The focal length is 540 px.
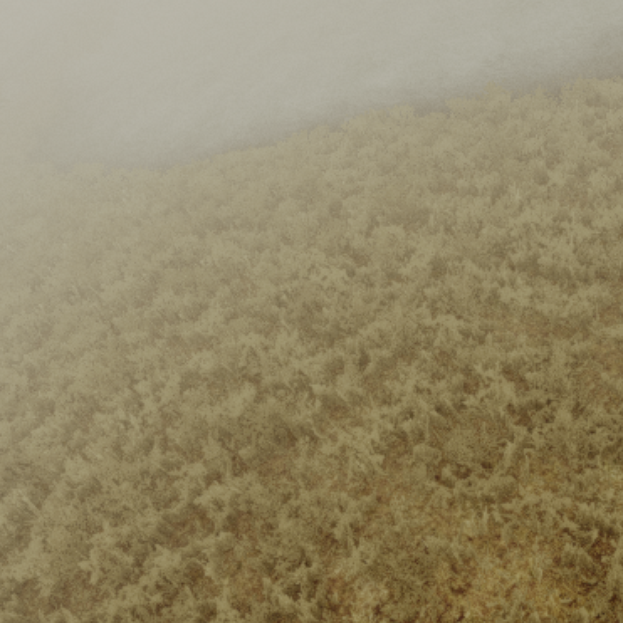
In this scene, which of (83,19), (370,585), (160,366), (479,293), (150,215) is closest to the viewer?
(370,585)

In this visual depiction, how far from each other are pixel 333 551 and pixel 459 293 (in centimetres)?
329

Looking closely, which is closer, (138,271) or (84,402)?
(84,402)

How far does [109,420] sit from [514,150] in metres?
7.72

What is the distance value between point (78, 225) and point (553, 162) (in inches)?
412

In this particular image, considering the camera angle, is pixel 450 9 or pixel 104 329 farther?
pixel 450 9

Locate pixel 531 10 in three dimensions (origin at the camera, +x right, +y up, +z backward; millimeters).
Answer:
(6574, 9004, -14960)

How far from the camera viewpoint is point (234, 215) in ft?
35.4

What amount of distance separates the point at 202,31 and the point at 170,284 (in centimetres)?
2406

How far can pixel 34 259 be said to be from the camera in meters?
11.5

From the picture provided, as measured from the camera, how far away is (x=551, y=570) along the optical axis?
4.72 metres

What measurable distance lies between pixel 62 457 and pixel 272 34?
2062 centimetres

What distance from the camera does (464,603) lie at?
478 centimetres

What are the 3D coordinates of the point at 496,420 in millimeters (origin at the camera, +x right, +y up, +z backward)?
(1986, -1140, -5780)

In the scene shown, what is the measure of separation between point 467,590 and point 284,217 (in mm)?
6684

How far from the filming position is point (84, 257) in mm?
11059

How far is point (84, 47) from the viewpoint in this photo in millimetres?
32067

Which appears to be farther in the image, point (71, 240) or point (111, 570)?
point (71, 240)

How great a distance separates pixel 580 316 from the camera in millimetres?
6195

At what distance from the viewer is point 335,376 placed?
23.2 ft

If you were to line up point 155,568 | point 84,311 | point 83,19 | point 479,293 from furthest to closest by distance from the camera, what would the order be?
point 83,19
point 84,311
point 479,293
point 155,568

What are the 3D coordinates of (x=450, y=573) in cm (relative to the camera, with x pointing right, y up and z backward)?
(125, -230, -495)

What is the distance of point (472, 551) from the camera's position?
16.1ft
